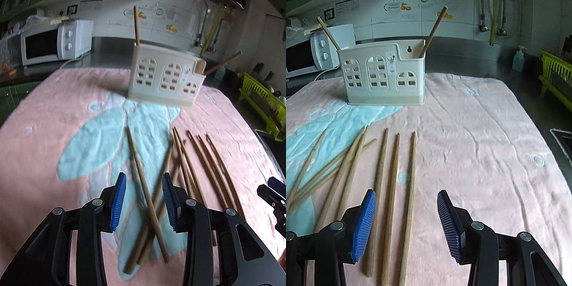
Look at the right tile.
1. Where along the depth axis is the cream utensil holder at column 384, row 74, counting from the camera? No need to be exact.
13 in
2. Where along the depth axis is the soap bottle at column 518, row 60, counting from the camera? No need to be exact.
32 in
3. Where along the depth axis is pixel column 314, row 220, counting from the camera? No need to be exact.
6 in
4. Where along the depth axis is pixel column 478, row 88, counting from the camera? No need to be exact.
19 in
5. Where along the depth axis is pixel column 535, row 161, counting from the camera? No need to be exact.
10 in
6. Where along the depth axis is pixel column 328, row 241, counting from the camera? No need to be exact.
2 in
